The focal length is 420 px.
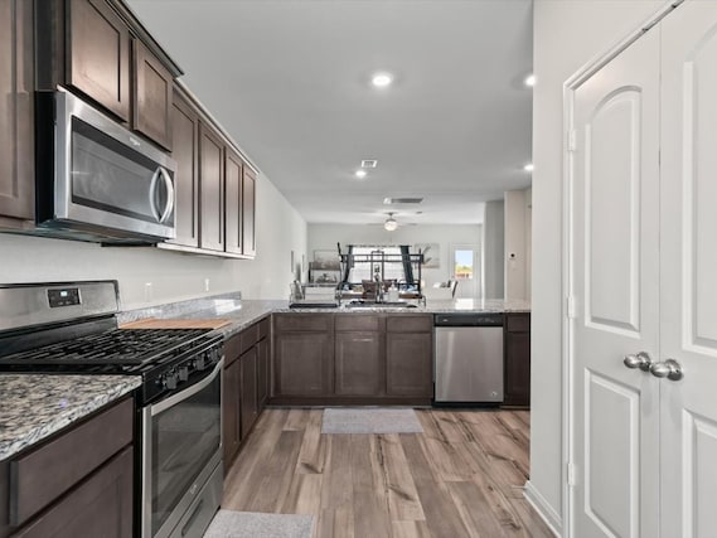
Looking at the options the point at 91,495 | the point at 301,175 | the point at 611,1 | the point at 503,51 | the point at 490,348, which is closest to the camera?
the point at 91,495

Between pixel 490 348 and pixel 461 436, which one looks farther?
pixel 490 348

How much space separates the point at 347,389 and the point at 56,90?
312 cm

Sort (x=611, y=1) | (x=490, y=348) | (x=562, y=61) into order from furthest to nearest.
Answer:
1. (x=490, y=348)
2. (x=562, y=61)
3. (x=611, y=1)

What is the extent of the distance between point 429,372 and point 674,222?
9.00ft

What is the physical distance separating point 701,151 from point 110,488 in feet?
6.25

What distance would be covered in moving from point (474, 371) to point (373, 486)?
1.72 metres

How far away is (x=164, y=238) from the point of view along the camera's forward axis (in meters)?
2.02

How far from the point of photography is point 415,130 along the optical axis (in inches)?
150

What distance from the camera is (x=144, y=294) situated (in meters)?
2.58

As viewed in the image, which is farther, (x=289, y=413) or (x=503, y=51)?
(x=289, y=413)

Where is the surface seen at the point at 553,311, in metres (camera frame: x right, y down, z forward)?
(0.93, 0.20, 2.03)

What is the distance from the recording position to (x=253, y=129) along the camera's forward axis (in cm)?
372

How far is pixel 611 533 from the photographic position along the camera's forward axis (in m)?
1.58

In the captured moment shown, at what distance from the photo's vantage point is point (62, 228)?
139cm

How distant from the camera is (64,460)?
971 mm

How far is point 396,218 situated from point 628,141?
28.2 ft

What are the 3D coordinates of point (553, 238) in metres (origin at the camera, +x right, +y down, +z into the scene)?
(0.93, -0.14, 2.03)

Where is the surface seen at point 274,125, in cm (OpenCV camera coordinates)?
(-74, -126, 363)

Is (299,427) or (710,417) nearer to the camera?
(710,417)

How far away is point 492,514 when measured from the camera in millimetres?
2155

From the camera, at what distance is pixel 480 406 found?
384 cm

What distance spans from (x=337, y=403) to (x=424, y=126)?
2604mm
